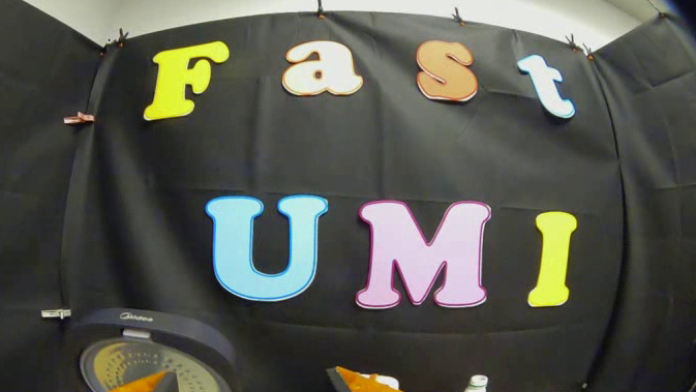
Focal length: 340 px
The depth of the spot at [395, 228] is 867 millimeters.
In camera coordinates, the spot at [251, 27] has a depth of 996 millimeters.
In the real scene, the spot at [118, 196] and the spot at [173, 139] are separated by 274 millimeters, point to point.
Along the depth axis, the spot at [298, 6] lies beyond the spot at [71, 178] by 213 millimeters.
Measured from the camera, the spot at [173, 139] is 908 millimeters away.
